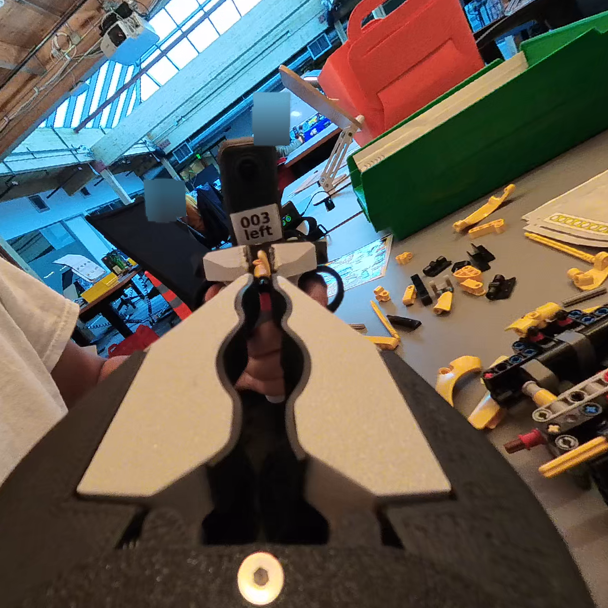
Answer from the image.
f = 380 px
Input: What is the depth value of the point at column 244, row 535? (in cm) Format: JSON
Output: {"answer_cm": 20.9}
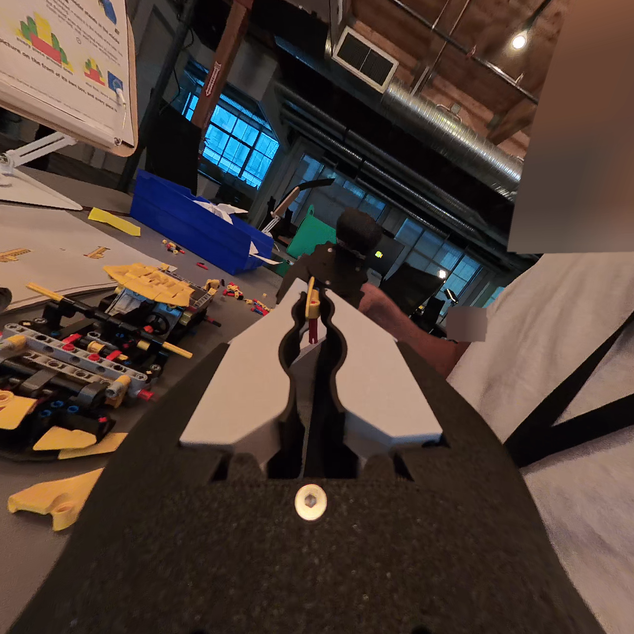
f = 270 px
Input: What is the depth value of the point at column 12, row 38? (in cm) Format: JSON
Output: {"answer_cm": 30.2}
